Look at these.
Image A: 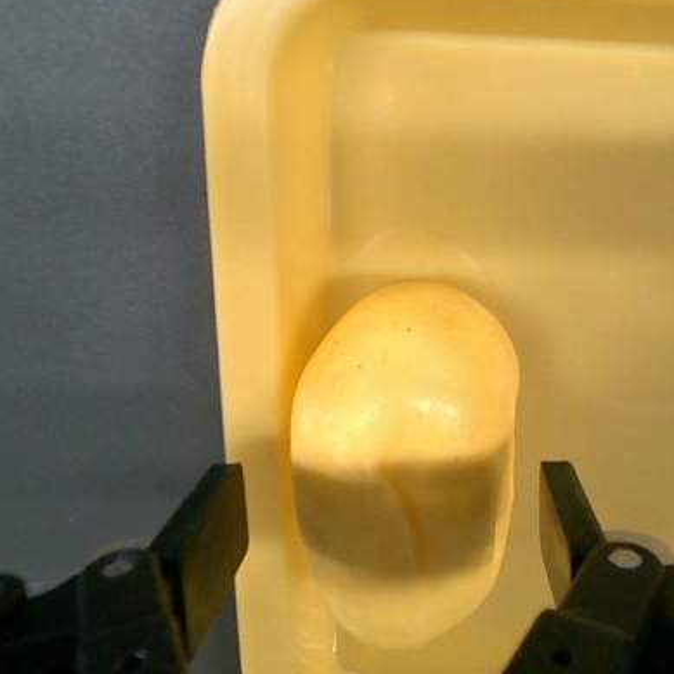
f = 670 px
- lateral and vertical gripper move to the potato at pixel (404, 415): right 0.4 centimetres and up 3.1 centimetres
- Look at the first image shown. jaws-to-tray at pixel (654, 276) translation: right 7.1 centimetres, up 5.7 centimetres and forward 2.9 centimetres
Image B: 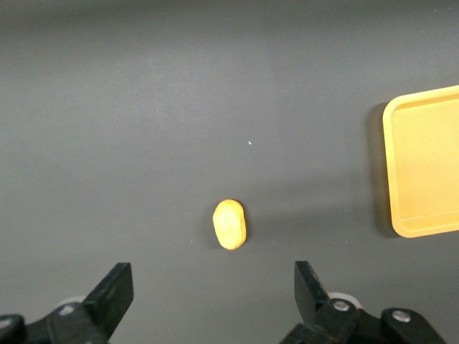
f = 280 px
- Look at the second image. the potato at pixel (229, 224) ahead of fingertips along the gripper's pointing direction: 32.3 centimetres
